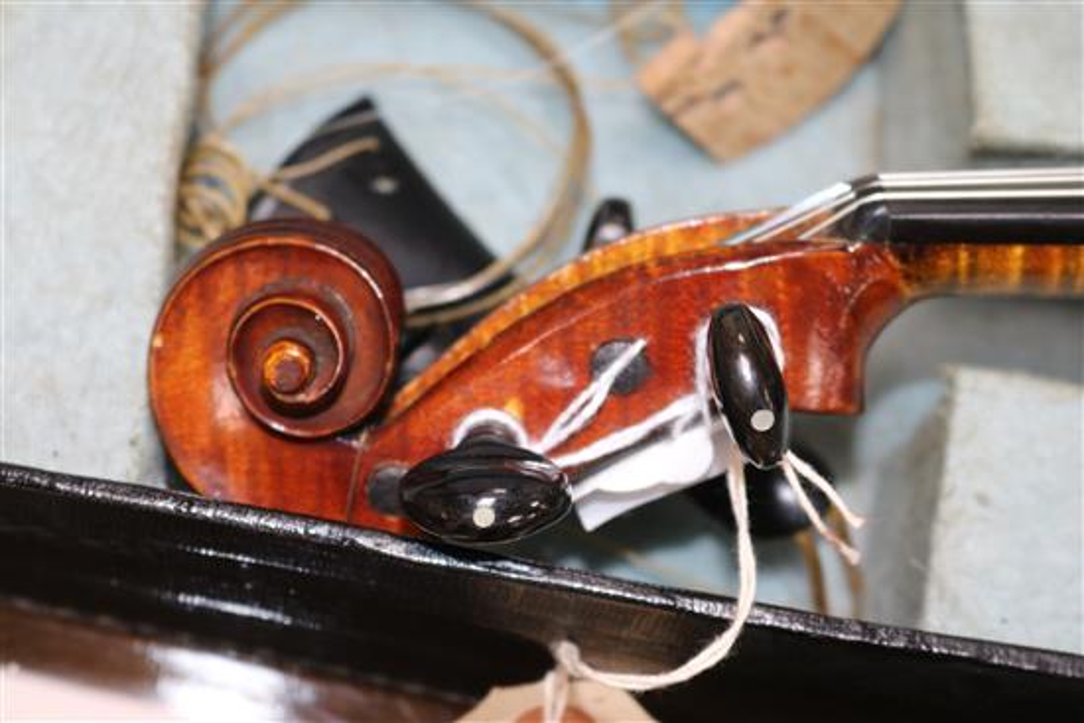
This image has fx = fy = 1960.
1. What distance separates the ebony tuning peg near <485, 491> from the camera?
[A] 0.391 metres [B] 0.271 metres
B
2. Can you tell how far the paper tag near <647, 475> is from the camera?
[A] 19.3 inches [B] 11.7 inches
B
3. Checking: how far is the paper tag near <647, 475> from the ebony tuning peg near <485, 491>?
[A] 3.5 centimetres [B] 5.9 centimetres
A
